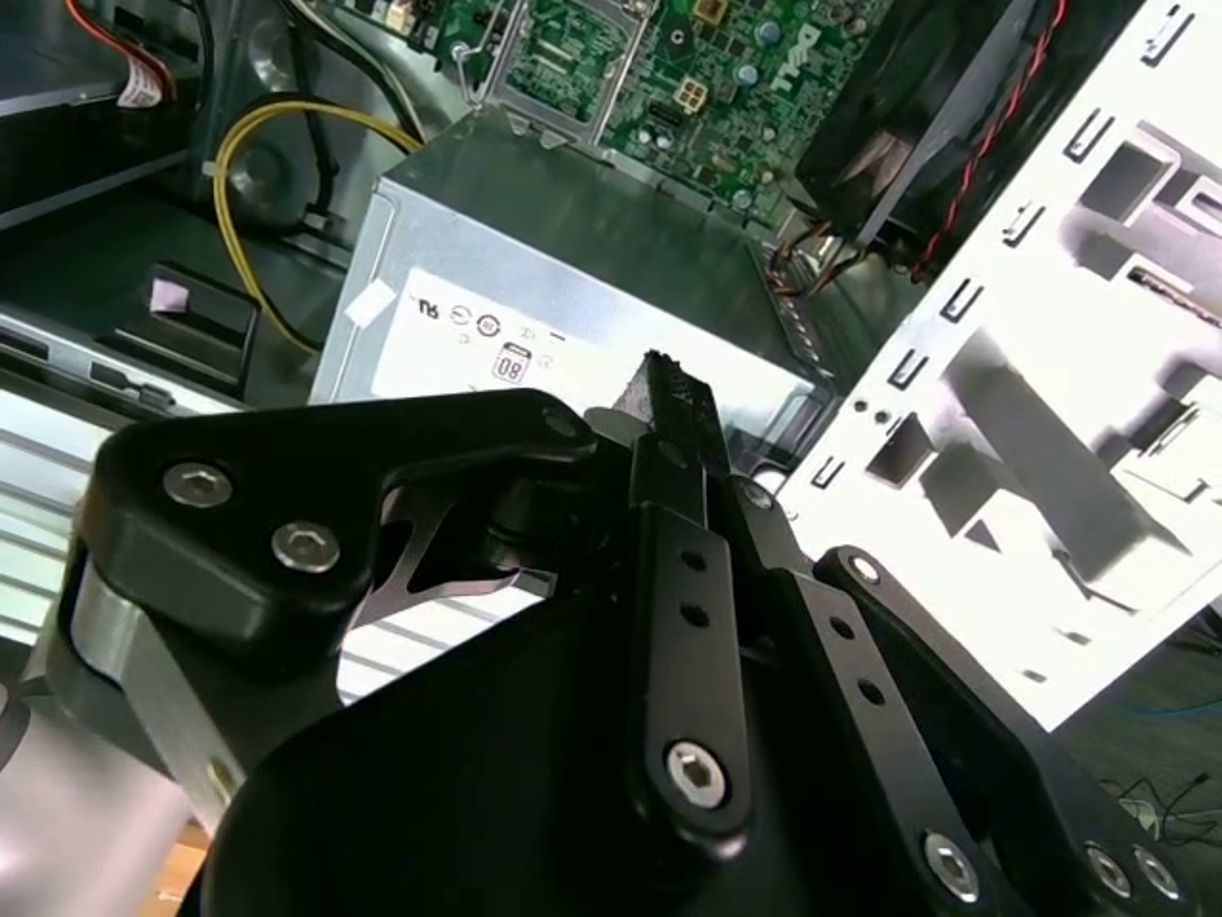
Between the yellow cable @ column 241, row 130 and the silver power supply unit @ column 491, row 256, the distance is 136 mm.
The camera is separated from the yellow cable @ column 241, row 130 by 270 mm.
